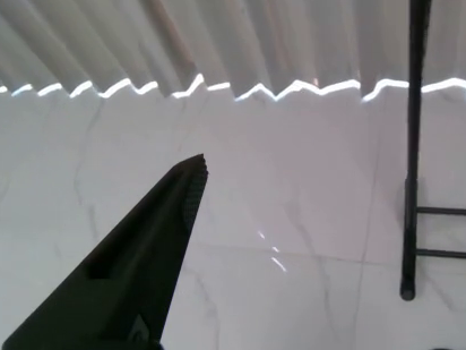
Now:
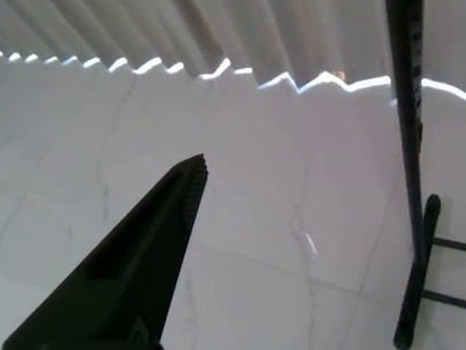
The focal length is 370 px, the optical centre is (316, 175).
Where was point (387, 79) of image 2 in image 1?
[353, 82]
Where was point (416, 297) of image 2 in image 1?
[412, 256]
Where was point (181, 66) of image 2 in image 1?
[154, 85]
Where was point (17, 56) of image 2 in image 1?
out of view
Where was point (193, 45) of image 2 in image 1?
[167, 64]
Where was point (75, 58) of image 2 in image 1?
[28, 86]
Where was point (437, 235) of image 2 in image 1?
[419, 204]
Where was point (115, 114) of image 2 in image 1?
[87, 137]
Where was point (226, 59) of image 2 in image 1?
[200, 76]
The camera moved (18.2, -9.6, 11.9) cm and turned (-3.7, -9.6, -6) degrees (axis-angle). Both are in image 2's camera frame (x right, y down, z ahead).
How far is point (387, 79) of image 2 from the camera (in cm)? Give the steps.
Match in image 1: (353, 82)
Lens distortion: small
With the camera's turn undone = (353, 82) rotated by (3.7, 9.6, 6) degrees = (430, 60)
Parallax in x = 430 - 387 = 43 px
Pixels from centre = 430 - 316 = 114 px
Depth = (focal length * move right - pixels from centre * move ahead) / parallax = (370 * 18.2 - 114 * 11.9) / 43 = (6734 - 1356.6) / 43 = 5377.4 / 43 = 125.1 cm
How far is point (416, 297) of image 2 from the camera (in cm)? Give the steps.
Match in image 1: (412, 256)
Lens distortion: small
With the camera's turn undone = (412, 256) rotated by (3.7, 9.6, 6) degrees = (472, 249)
Parallax in x = 472 - 416 = 56 px
Pixels from centre = 472 - 316 = 156 px
Depth = (focal length * move right - pixels from centre * move ahead) / parallax = (370 * 18.2 - 156 * 11.9) / 56 = (6734 - 1856.4) / 56 = 4877.6 / 56 = 87.1 cm
